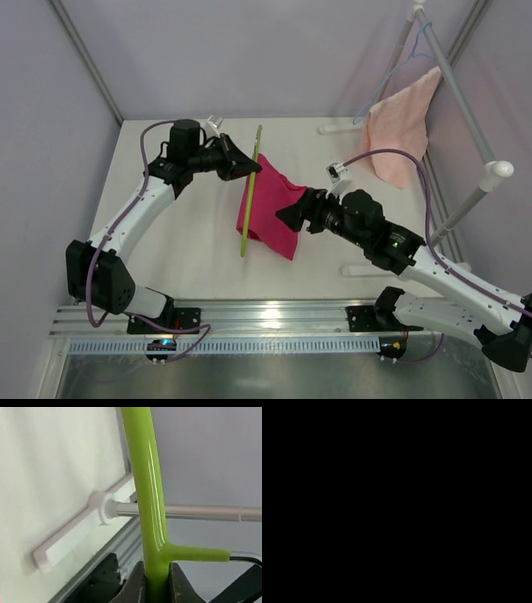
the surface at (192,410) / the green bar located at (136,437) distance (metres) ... 0.667
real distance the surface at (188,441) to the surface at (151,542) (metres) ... 0.688
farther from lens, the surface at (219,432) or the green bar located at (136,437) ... surface at (219,432)
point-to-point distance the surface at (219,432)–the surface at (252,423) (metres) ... 0.068
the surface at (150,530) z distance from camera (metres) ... 0.119
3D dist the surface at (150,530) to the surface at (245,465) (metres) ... 0.677
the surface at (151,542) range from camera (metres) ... 0.120
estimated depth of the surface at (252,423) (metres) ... 0.706
